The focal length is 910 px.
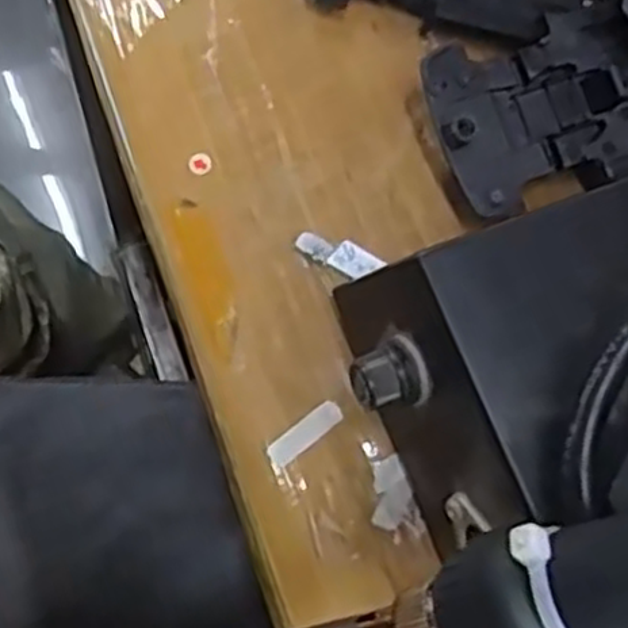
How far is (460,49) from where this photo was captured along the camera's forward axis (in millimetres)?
232

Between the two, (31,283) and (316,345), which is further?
(31,283)

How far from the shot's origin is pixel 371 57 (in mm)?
256

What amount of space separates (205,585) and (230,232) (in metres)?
0.219

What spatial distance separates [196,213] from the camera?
236mm

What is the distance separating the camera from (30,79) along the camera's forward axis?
1.137m

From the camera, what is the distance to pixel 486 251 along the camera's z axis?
0.186 meters

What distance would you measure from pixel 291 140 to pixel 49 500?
22.6 cm

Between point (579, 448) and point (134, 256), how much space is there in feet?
2.384

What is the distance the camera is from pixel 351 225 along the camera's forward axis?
24.0 centimetres

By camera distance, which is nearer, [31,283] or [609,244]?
[609,244]

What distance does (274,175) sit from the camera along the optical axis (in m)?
0.242

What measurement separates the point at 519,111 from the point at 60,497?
26.5 centimetres

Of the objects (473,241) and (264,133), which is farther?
(264,133)

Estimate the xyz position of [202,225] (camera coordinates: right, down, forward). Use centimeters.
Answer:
(-2.9, -2.3, 23.6)

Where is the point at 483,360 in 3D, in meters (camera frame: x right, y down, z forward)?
(0.033, 0.009, 0.181)

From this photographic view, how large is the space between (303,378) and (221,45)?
0.321 ft

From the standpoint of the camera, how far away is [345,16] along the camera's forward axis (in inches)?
10.07

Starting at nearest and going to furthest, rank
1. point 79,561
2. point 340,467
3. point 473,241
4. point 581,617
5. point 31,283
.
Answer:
point 581,617 → point 473,241 → point 340,467 → point 79,561 → point 31,283

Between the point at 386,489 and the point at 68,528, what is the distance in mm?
216

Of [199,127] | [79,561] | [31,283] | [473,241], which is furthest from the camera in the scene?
[31,283]

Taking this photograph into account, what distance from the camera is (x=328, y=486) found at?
0.723ft

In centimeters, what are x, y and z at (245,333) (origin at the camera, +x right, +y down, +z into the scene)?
(-1.7, 0.5, 23.1)
